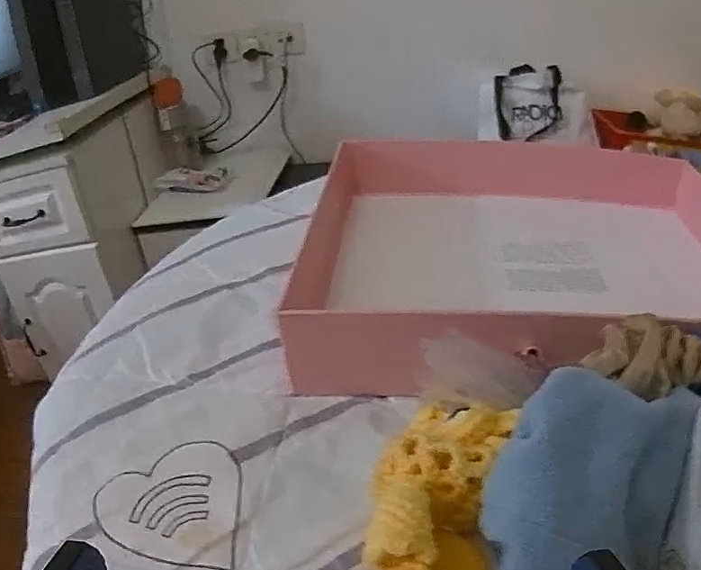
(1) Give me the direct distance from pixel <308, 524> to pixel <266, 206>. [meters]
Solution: 0.33 meters
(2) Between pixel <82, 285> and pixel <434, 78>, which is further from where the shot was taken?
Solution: Pixel <434, 78>
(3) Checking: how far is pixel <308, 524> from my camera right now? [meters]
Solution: 0.22 meters
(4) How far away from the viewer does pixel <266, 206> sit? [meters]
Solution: 0.50 meters
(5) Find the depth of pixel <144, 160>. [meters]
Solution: 1.68 meters
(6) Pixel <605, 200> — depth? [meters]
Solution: 0.48 meters
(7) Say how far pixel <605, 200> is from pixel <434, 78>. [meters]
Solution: 1.40 meters
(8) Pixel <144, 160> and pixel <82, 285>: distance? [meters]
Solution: 0.44 meters
